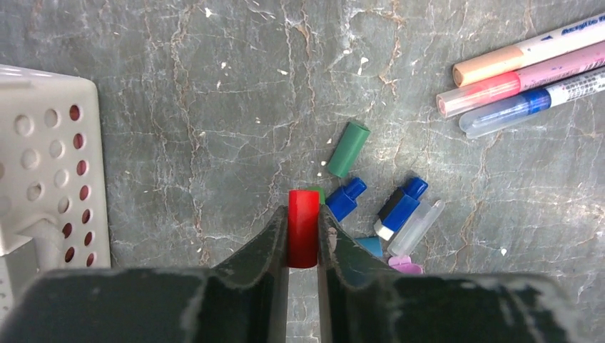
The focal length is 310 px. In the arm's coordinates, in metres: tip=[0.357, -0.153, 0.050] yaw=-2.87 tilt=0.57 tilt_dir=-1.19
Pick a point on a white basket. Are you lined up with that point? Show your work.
White basket: pixel (53, 210)
Where the gripper would land: (308, 182)
Error right in the picture ≈ -0.116 m
Error up in the picture ≈ 0.004 m
Picture right, in the arm's axes = (cos(yaw), sin(yaw)) = (cos(-2.87), sin(-2.87)) = (-0.963, -0.268)
Picture up, in the arm's axes = (-sin(yaw), cos(yaw)) = (0.268, -0.963)
Move = error right × picture right + error up × picture up = -0.116 × (-0.963, -0.268) + 0.004 × (0.268, -0.963) = (0.113, 0.027) m
Target = tip + move = (0.357, -0.153) + (0.113, 0.027) = (0.470, -0.126) m
Distance to move = √(0.113² + 0.027²) = 0.116 m
Lined up (within 0.02 m)? 0.116 ≥ 0.02, so no
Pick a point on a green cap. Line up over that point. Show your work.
Green cap: pixel (356, 135)
Where the gripper would land: (308, 182)
Error right in the picture ≈ 0.027 m
Error up in the picture ≈ 0.031 m
Picture right, in the arm's axes = (cos(yaw), sin(yaw)) = (cos(-2.87), sin(-2.87)) = (-0.963, -0.268)
Picture up, in the arm's axes = (-sin(yaw), cos(yaw)) = (0.268, -0.963)
Move = error right × picture right + error up × picture up = 0.027 × (-0.963, -0.268) + 0.031 × (0.268, -0.963) = (-0.018, -0.037) m
Target = tip + move = (0.357, -0.153) + (-0.018, -0.037) = (0.339, -0.190) m
Distance to move = √((-0.018)² + (-0.037)²) = 0.041 m
Lined up to begin with (within 0.02 m)? 0.041 ≥ 0.02, so no
